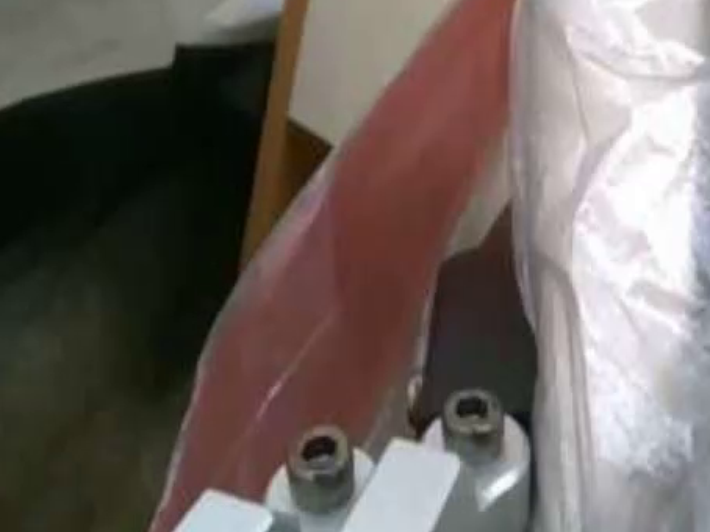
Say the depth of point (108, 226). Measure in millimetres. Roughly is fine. About 757 mm.
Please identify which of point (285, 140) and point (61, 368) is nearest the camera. Point (285, 140).
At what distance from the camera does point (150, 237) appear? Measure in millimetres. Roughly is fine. The camera is 763 mm from point (150, 237).
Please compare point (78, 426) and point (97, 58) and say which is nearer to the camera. Point (97, 58) is the nearer one.
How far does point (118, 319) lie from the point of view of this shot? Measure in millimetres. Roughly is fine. 694 mm or so.
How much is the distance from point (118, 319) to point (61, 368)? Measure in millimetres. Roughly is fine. approx 58 mm
